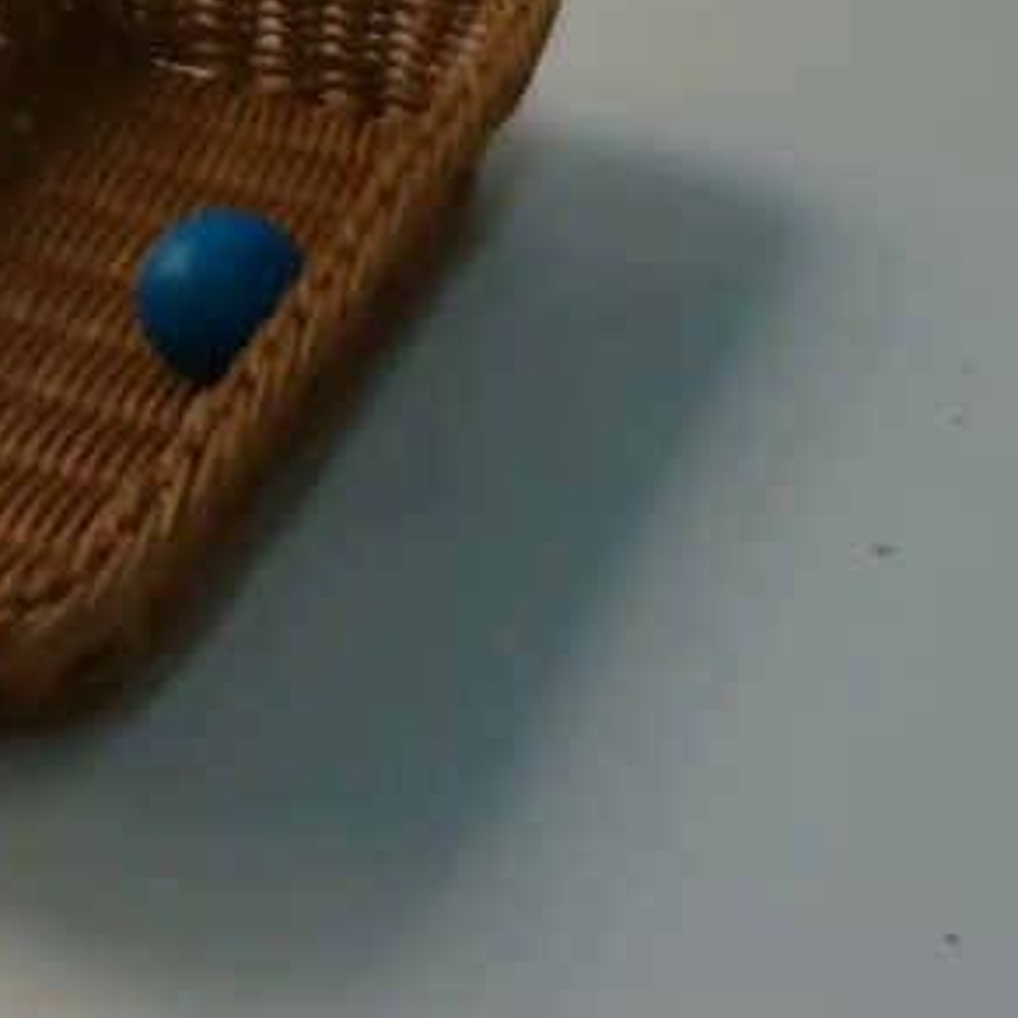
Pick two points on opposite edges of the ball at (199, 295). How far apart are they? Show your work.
Physical size ~ 4.6 cm
Endpoints: (155, 350), (263, 217)
Size in the image = sqrt((263 - 155)**2 + (350 - 217)**2) = 171 px
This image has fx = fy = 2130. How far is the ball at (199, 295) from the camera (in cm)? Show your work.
Distance from the camera = focal length * physical size / size in the image = 2130 * 4.6 / 171 = 57.3 cm
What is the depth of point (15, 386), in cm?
56.3
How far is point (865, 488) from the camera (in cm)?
55.5
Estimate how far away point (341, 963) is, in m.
0.448
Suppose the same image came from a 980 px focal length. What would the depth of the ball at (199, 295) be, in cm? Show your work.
Distance from the camera = focal length * physical size / size in the image = 980 * 4.6 / 171 = 26.4 cm
